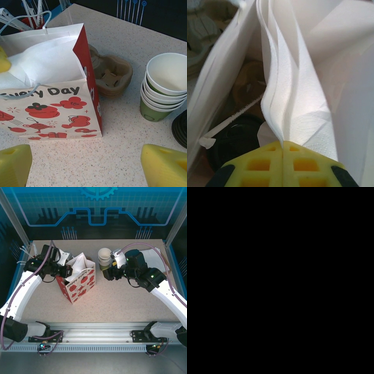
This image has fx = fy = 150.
am I lined up on the bag seen at (36, 104) to within 38 millimeters
Options: Yes | No
No
What's the horizontal offset of the brown pulp cup carrier seen at (112, 76) from the tool tip in this view?
Options: 80 millimeters to the left | 80 millimeters to the right
80 millimeters to the right
After going 300 millimeters forward, am I still short of the bag seen at (36, 104)?
Options: No | Yes
No
Give the along-axis distance from the fingertip plane to the brown pulp cup carrier seen at (112, 76).
Options: 508 millimeters | 351 millimeters
351 millimeters
